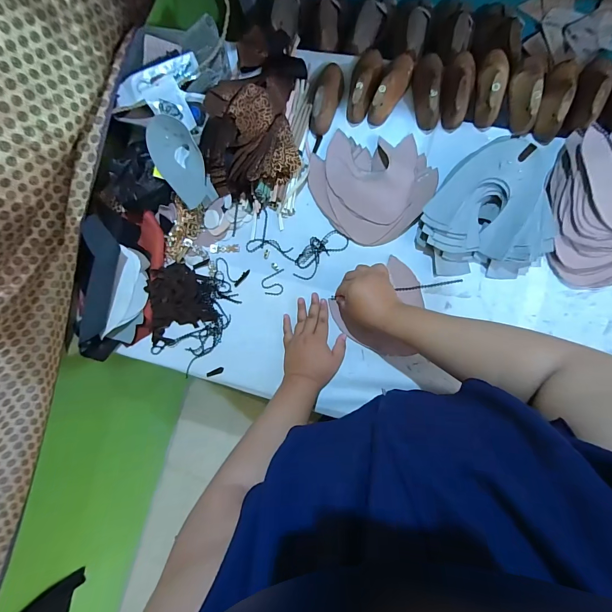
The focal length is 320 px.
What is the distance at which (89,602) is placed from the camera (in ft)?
3.647

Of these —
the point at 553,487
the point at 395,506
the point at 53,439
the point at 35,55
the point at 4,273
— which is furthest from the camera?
the point at 53,439

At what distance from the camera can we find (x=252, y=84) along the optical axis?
0.588m

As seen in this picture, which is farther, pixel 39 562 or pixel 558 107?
pixel 39 562

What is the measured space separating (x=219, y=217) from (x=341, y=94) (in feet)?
1.116

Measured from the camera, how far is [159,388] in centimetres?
134.8

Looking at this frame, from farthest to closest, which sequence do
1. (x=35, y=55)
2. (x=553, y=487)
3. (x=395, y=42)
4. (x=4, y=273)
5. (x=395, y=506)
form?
(x=395, y=42), (x=4, y=273), (x=35, y=55), (x=395, y=506), (x=553, y=487)

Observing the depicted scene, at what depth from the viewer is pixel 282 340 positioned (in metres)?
0.603

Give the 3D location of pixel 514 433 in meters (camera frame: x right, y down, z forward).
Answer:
(0.166, 0.102, 0.256)

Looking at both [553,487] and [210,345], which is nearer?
[553,487]

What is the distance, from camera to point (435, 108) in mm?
564

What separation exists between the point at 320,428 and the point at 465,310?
0.349 meters

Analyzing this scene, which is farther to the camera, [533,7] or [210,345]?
[533,7]

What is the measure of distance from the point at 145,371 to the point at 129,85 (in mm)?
988

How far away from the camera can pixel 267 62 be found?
2.161ft

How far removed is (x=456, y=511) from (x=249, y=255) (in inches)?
21.10

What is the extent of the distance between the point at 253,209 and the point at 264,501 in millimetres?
513

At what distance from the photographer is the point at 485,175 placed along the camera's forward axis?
20.81 inches

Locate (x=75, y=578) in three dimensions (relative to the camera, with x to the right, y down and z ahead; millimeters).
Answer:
(-799, 945, 1086)

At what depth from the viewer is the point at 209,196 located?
0.634m

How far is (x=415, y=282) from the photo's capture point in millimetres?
588

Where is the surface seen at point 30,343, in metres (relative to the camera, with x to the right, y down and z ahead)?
(-0.582, 0.081, 0.670)

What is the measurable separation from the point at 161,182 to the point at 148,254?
14.5cm
